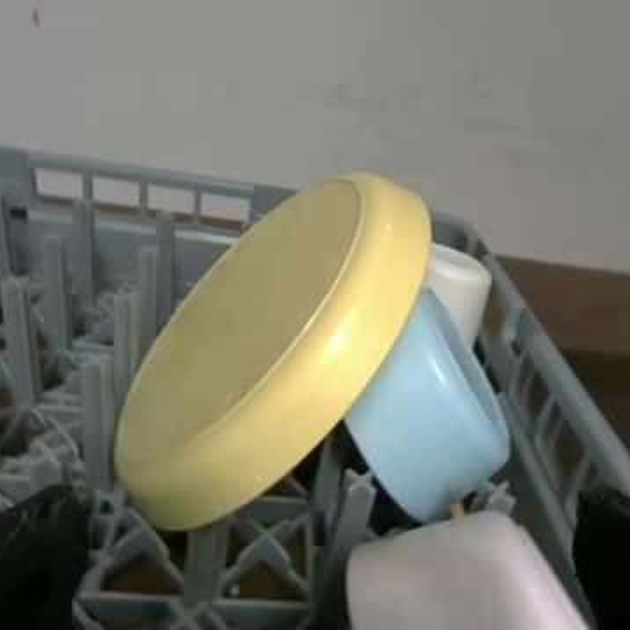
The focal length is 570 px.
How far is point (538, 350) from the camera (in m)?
0.295
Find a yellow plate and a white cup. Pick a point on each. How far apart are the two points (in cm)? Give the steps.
Yellow plate: at (266, 352), depth: about 19.6 cm
White cup: at (457, 277), depth: about 33.7 cm
Offset in the image plane: about 10.4 cm
Depth offset = 33.7 - 19.6 = 14.1 cm
Total distance = sqrt(offset in the image plane^2 + depth offset^2) = sqrt(10.4^2 + 14.1^2) = 17.5 cm
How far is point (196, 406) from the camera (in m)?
0.209
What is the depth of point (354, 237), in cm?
20.5
